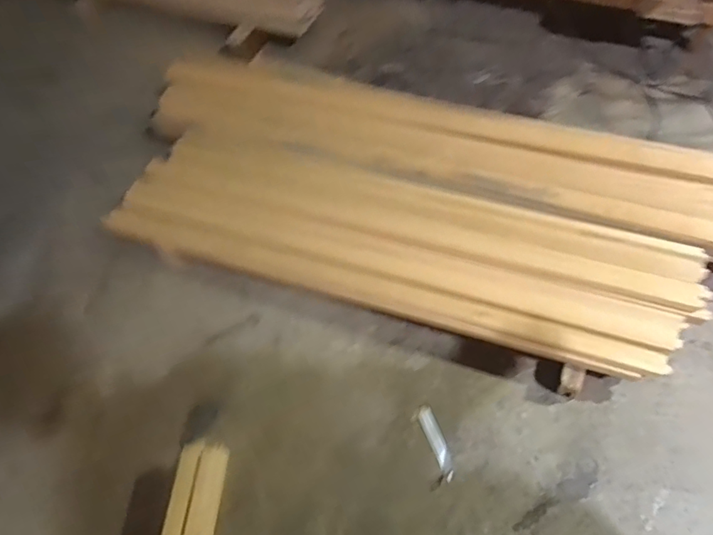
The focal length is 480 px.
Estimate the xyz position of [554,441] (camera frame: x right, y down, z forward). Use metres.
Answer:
(0.517, 0.456, 1.187)

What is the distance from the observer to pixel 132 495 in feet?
4.574

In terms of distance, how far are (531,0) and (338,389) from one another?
1.657 metres

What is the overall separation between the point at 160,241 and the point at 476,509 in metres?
1.265

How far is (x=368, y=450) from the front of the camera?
1296mm

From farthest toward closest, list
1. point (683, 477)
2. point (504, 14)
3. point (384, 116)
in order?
point (504, 14) > point (384, 116) > point (683, 477)

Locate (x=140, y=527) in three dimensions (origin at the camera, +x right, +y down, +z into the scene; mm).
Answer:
(-567, 697, 1370)

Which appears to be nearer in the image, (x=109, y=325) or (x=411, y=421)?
(x=411, y=421)

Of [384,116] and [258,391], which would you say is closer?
[258,391]

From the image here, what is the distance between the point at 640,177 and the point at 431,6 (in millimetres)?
1216

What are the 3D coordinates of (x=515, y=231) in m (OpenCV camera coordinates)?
(0.468, -0.104, 1.357)

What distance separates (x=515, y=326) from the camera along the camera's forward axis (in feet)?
4.089

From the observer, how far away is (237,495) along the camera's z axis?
50.83 inches

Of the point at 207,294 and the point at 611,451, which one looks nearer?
the point at 611,451

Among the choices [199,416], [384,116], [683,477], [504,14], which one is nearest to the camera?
[683,477]

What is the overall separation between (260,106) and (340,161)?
372 millimetres

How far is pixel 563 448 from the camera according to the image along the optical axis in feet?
3.857

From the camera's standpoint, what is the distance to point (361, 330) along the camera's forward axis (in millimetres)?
1443

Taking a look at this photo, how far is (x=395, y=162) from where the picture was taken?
4.978 ft

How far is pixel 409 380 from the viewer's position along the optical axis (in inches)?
52.41

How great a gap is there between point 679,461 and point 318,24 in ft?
7.119

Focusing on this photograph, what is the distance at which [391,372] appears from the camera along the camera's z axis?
1.349 metres

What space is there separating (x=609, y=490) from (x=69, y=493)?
1.427 meters
